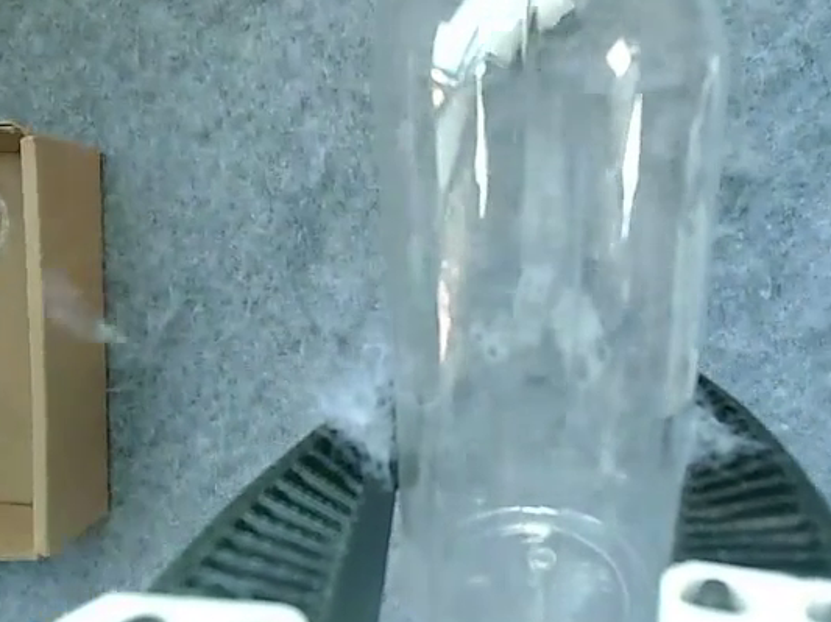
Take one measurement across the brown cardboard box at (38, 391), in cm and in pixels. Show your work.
True size: about 16.2 cm
Edge pixels: (38, 136), (38, 557)
Size in the image = 557 - 136 = 421 px
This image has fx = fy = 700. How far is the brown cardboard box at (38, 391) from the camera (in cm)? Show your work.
Depth = focal length * true size / size in the image = 700 * 16.2 / 421 = 26.9 cm
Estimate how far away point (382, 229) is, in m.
0.277
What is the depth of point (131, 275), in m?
0.294
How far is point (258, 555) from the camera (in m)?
0.088
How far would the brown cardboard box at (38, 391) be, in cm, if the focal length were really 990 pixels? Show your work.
Depth = focal length * true size / size in the image = 990 * 16.2 / 421 = 38.1 cm
